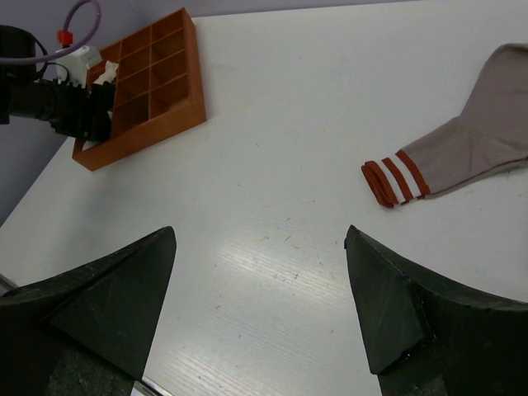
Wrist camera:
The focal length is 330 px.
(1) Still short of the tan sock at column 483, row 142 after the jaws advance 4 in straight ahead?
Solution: yep
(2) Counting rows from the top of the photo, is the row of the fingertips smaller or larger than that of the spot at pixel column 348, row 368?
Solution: smaller
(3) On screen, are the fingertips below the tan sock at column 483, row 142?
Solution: yep
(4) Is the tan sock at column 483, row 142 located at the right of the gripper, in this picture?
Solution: yep
